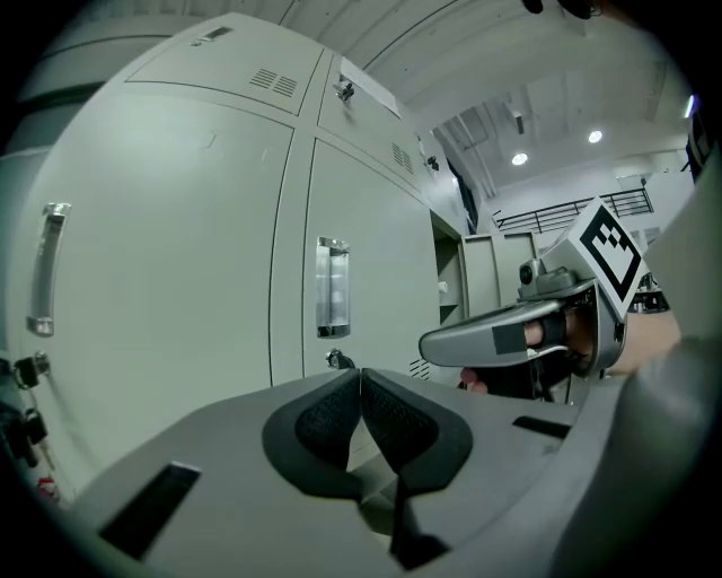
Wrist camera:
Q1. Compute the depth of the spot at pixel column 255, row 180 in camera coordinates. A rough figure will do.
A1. Depth: 14 cm.

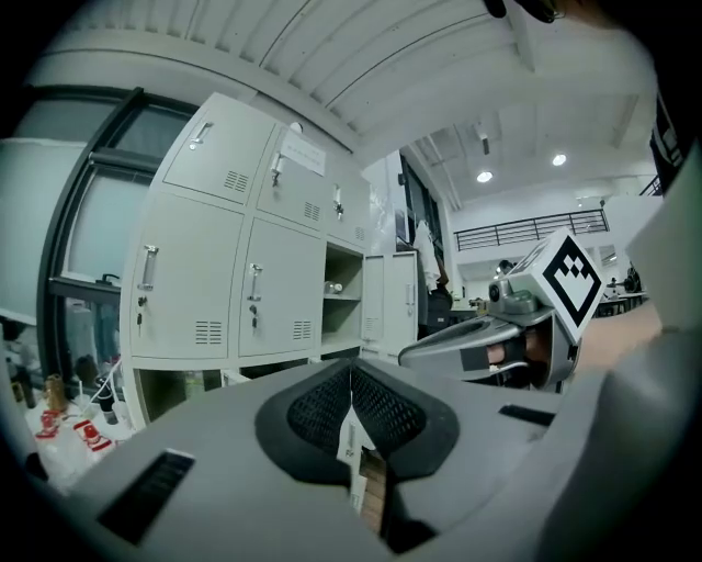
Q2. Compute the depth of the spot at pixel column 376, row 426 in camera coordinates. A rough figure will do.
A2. Depth: 8 cm.

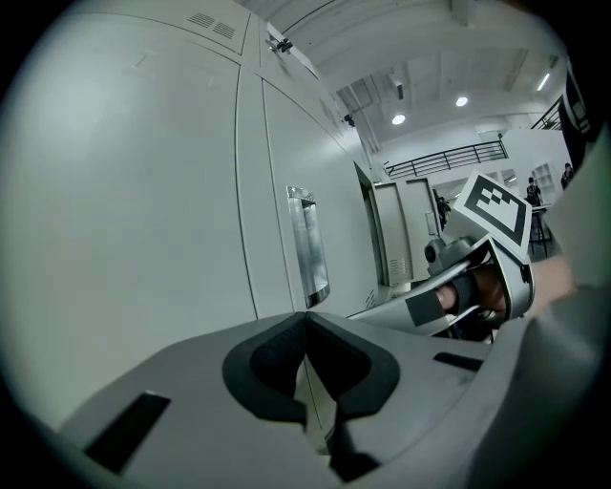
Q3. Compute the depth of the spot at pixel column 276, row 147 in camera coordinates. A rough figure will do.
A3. Depth: 12 cm.

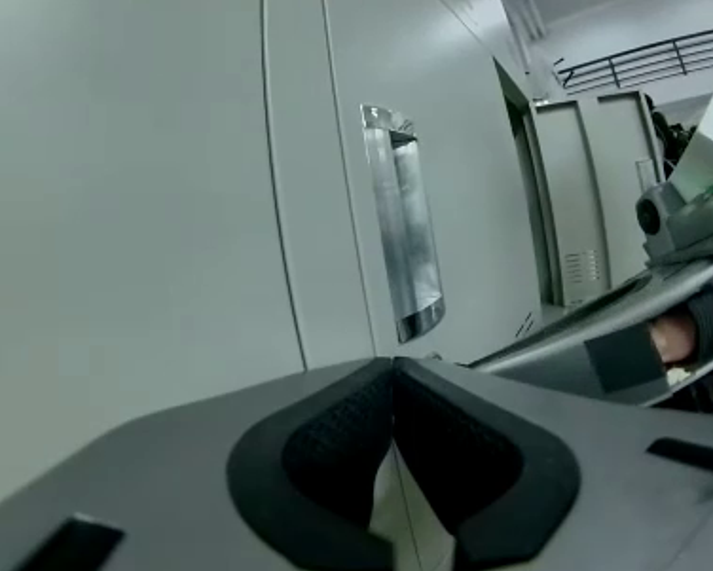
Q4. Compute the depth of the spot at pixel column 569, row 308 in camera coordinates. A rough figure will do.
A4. Depth: 51 cm.

